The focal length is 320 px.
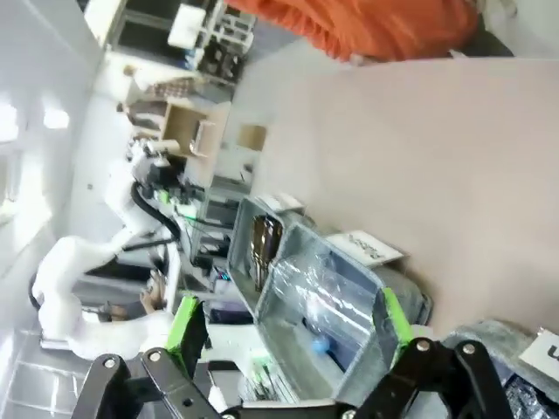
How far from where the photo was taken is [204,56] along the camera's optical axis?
13.885 ft

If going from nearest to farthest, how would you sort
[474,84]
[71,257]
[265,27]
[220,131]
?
[474,84]
[71,257]
[220,131]
[265,27]

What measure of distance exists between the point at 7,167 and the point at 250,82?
10.106 ft

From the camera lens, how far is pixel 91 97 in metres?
4.290

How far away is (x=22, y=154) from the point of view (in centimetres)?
241.9

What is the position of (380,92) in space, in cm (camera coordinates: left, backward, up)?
(-18.4, -53.2, 22.9)

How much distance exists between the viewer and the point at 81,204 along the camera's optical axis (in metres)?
4.491

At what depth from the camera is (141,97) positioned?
12.987 ft

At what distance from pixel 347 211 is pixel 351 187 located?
4.6cm

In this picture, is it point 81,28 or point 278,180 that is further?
point 81,28

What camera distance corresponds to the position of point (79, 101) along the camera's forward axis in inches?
152.86

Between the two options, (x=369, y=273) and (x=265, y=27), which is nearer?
(x=369, y=273)

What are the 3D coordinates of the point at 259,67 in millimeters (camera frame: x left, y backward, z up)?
(259, -3719, 1893)

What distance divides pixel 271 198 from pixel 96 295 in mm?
4592

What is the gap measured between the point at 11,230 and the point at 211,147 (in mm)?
2411

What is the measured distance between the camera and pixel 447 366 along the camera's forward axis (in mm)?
89

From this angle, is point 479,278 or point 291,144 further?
point 291,144

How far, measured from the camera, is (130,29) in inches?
175.04

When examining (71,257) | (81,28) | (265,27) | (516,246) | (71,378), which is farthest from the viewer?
(265,27)

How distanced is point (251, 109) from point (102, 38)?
9.958 ft

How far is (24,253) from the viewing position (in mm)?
2795

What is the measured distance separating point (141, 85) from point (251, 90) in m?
1.623

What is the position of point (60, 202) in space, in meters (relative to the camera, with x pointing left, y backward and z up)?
(3.263, -3.923, 0.205)
